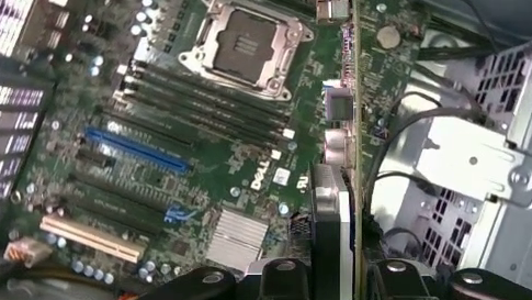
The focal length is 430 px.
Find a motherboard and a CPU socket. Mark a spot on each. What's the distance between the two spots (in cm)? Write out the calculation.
Motherboard: pixel (178, 41), depth: about 37.4 cm
CPU socket: pixel (246, 43), depth: about 37.5 cm
Difference across the image: about 5.9 cm
Depth difference = 37.5 - 37.4 = 0.1 cm
Distance = sqrt(difference across the image^2 + depth difference^2) = sqrt(5.9^2 + 0.1^2) = 5.9 cm
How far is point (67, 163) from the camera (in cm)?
37.0
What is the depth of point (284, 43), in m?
0.37
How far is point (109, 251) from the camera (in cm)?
35.4
